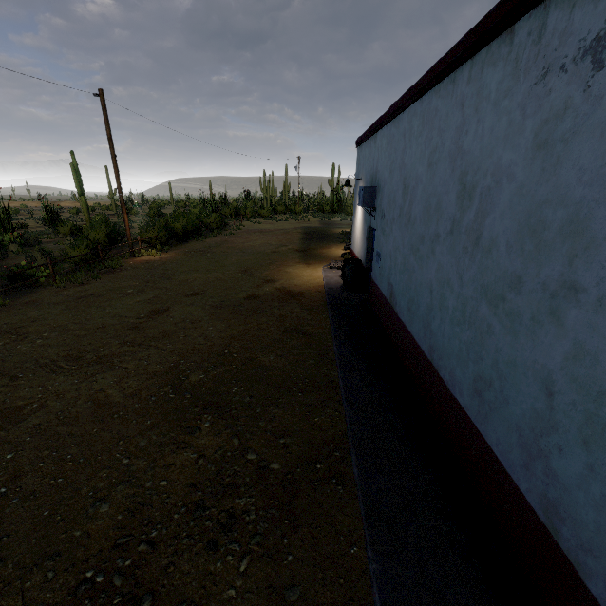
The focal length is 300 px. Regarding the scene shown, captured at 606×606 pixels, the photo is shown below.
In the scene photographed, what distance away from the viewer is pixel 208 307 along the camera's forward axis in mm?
8874

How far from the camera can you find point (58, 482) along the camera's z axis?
366 centimetres

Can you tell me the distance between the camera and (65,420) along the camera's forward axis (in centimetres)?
462

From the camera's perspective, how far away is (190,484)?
12.0ft

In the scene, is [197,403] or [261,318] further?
[261,318]

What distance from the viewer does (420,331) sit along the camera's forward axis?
5212mm

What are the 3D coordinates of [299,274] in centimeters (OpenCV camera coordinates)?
(-14, -115, 1236)

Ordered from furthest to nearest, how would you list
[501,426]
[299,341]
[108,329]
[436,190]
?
[108,329]
[299,341]
[436,190]
[501,426]

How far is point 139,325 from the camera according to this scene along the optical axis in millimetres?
7807

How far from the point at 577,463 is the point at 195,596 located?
10.8 feet

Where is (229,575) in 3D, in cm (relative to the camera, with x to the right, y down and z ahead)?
(-68, 251, 281)

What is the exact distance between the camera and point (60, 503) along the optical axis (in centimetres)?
343

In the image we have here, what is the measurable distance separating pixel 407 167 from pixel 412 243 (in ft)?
5.23

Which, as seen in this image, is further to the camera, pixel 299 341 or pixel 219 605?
pixel 299 341

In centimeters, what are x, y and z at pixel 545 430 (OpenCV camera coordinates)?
(197, 104, 247)

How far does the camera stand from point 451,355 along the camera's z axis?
4.08 m

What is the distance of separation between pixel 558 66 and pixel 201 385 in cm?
594

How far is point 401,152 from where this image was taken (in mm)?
6421

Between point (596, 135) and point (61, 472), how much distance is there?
6.22m

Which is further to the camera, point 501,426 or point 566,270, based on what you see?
point 501,426

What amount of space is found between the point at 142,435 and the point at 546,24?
6.31 m

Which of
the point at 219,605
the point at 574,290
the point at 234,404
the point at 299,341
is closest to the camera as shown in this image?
the point at 574,290

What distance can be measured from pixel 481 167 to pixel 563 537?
3.49 meters
